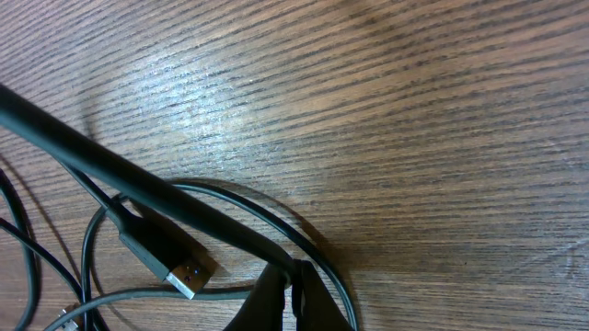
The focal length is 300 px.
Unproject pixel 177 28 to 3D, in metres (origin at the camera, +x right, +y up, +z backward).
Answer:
(-0.039, 0.046, -0.100)

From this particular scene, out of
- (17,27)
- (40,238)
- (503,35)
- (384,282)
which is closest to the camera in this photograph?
(503,35)

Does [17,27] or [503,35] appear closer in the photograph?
[503,35]

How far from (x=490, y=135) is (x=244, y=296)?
10.0 centimetres

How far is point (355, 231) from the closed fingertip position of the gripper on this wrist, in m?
0.025

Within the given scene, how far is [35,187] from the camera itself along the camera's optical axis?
0.146m

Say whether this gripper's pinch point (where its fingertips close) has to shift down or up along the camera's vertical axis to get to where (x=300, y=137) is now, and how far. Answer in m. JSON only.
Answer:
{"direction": "up", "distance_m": 0.043}

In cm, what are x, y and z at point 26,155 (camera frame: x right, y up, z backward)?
(-12.8, 0.4, -14.2)

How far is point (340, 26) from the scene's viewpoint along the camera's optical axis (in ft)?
0.273

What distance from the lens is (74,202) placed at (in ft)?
0.455

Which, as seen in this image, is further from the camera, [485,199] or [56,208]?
[56,208]

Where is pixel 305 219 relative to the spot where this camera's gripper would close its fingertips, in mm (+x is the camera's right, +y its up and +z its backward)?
(5, 16, -6)

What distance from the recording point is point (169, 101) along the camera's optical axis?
0.108 metres

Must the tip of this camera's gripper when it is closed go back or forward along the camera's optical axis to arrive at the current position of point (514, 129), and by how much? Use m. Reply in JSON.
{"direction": "back", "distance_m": 0.019}

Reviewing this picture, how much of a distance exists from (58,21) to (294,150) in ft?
0.355

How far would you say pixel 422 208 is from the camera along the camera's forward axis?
8.7 centimetres

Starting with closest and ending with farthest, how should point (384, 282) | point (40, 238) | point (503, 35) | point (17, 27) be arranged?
1. point (503, 35)
2. point (384, 282)
3. point (17, 27)
4. point (40, 238)

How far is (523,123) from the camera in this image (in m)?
0.075

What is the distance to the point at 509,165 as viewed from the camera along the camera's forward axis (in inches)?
3.06

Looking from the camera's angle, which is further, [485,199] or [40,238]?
[40,238]

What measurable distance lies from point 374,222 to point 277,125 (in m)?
0.043

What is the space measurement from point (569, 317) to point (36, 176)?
213 millimetres

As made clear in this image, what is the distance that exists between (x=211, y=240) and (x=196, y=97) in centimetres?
5.5

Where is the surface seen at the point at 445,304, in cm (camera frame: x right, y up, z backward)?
(4.8, -4.4, -9.2)

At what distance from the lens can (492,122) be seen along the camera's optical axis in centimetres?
7.7

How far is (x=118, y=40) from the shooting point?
0.109 meters

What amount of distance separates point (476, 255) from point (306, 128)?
6.2 cm
